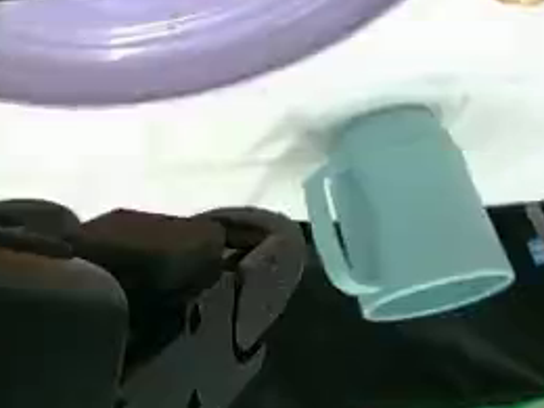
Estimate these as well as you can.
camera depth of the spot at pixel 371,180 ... 17.0 in
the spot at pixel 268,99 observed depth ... 15.7 in
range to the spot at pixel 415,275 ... 16.3 in
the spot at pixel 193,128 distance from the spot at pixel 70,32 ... 5.1 in
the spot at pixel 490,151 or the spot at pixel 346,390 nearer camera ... The spot at pixel 490,151
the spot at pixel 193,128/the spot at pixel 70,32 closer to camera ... The spot at pixel 70,32
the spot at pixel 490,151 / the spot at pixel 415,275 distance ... 6.3 in
